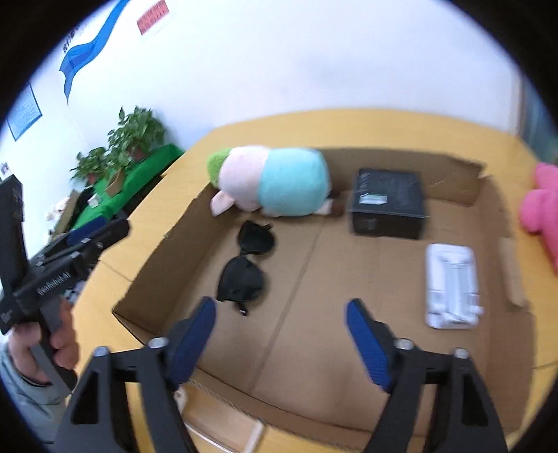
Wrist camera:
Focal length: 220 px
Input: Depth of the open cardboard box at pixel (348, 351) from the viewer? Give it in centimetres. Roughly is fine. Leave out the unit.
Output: 20
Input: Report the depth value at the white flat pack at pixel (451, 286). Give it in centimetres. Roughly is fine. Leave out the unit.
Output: 18
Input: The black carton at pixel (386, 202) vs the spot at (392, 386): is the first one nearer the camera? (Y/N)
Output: N
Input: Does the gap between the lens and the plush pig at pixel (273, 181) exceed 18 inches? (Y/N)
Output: N
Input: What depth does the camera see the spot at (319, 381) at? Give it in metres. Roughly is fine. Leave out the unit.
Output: 0.18
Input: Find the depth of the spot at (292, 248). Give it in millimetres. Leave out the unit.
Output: 306
